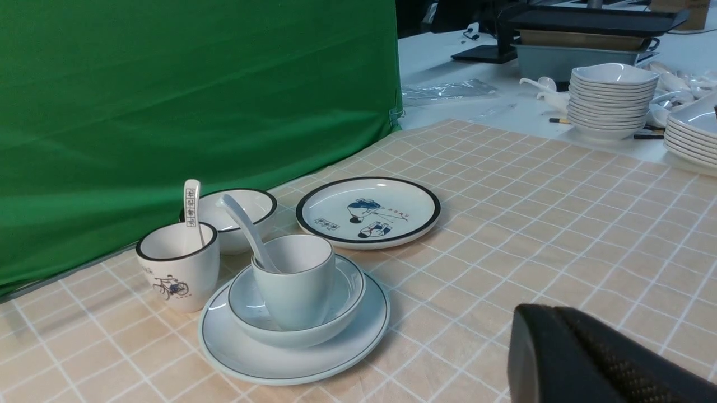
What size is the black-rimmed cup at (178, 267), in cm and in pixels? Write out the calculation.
Actual span ≈ 9.2 cm
Edge pixels: (174, 223), (183, 311)
Span in pixels = √((183 − 174)² + (311 − 223)²) = 88 px
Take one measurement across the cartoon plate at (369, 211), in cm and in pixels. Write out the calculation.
Actual span ≈ 18.4 cm
Edge pixels: (296, 213), (439, 213)
Span in pixels = 439 − 296 = 143 px
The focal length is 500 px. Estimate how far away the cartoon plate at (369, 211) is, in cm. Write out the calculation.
Depth = focal length × actual span ÷ span in pixels = 500 × 18.4 ÷ 143 = 64.3 cm
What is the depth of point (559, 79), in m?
1.245
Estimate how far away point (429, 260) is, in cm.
58.7
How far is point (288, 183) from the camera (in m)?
0.795
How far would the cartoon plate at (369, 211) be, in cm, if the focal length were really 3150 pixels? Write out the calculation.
Depth = focal length × actual span ÷ span in pixels = 3150 × 18.4 ÷ 143 = 405.3 cm
